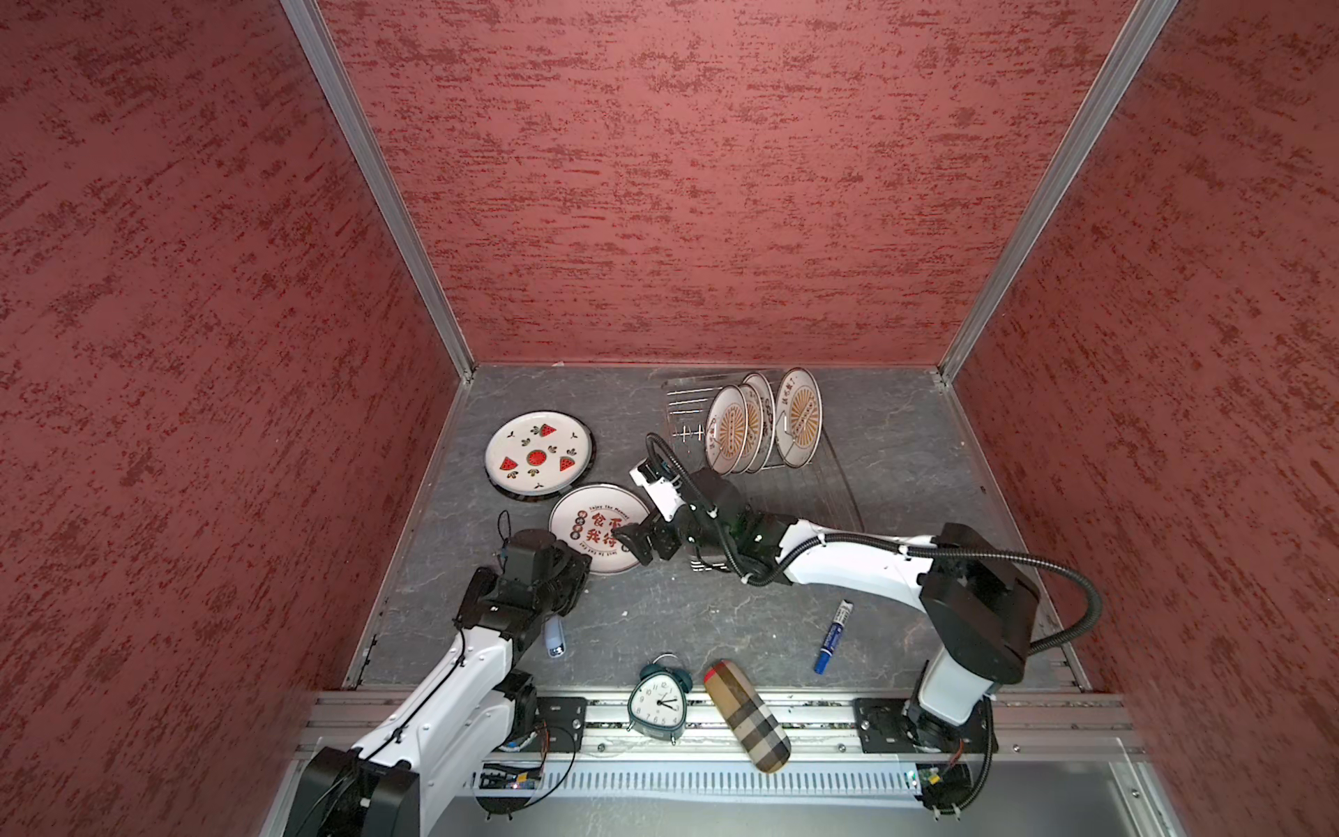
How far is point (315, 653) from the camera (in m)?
0.77
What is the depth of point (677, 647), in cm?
82.7
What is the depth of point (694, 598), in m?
0.88
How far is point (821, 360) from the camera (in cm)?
127.7
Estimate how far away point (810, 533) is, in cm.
60.1
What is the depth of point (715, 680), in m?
0.77
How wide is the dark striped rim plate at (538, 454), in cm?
23.1
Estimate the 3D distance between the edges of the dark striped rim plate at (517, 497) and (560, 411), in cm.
21.5
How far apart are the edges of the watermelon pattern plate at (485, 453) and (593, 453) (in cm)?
22.1
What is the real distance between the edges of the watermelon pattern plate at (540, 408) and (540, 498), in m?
0.22
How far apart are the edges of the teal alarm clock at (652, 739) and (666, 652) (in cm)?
12.4
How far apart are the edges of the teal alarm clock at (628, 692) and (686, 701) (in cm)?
8.7
